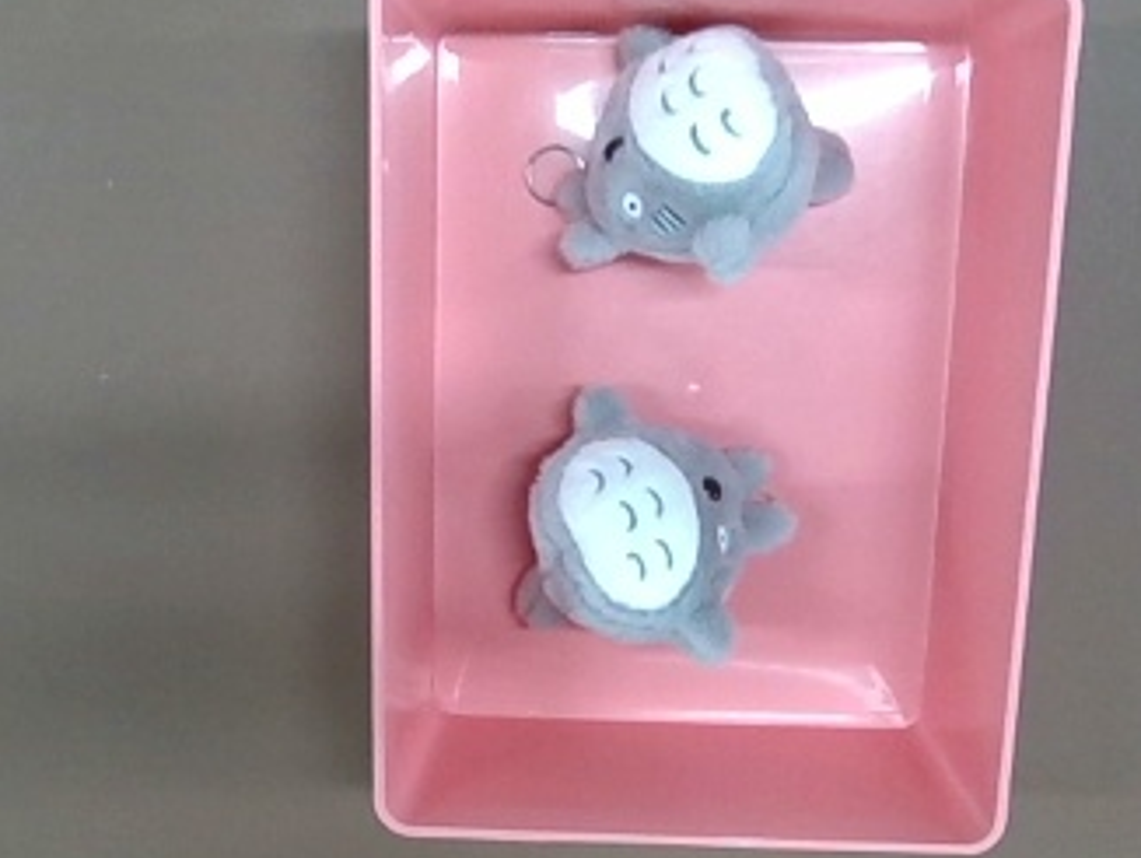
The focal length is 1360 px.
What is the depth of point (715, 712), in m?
0.61
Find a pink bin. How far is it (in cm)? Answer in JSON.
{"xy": [880, 351], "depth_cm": 57.5}
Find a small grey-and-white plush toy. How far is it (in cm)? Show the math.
Location: (652, 516)
Opposite edges: (534, 491), (738, 576)
Span in pixels = √((738 - 534)² + (576 - 491)²) = 221 px
Real span ≈ 8.9 cm
Distance from the camera = focal length × real span / span in pixels = 1360 × 8.9 / 221 = 54.8 cm
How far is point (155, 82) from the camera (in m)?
0.56
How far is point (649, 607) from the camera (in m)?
0.52
